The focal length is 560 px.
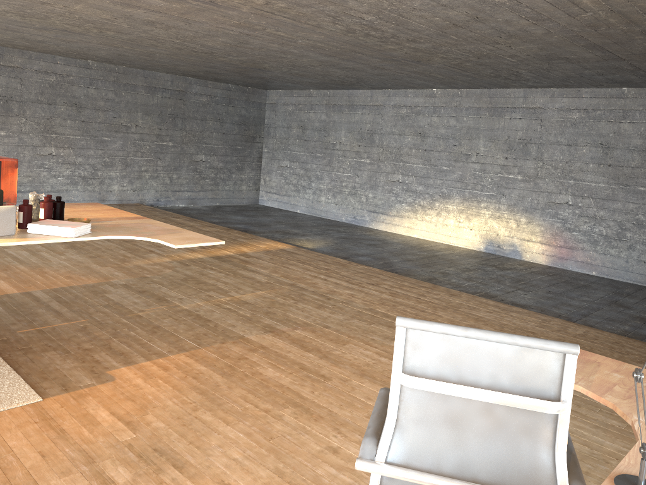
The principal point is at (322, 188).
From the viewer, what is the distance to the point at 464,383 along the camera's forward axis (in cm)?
141

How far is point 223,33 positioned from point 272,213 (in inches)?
233

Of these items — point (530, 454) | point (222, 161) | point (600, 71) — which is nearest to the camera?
point (530, 454)

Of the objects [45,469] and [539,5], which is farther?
[539,5]

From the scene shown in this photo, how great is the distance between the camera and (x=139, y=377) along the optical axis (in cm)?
323

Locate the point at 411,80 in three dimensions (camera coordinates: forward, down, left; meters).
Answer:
(8.63, -1.67, -1.36)

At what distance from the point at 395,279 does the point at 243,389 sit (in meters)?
3.26

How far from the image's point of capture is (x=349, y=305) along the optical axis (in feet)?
16.5

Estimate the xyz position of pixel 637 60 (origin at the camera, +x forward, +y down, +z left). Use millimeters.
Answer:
(5561, -1271, -3141)

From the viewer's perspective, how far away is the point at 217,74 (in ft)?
33.4

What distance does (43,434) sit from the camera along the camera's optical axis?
256cm

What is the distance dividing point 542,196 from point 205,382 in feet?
21.3

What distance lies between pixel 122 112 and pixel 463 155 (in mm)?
6143

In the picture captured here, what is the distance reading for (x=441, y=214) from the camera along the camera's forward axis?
373 inches

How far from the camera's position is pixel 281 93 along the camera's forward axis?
12.3 metres

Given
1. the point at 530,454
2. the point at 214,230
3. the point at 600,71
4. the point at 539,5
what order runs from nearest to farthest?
the point at 530,454 → the point at 539,5 → the point at 600,71 → the point at 214,230

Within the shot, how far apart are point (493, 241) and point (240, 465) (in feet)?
23.2

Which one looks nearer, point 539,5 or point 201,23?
point 539,5

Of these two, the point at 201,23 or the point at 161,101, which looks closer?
the point at 201,23

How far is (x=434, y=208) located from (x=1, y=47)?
24.4ft

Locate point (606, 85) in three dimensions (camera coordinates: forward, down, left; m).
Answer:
(7.43, -1.37, -3.78)

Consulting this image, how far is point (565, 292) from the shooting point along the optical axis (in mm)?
6626

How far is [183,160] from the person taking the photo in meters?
11.2
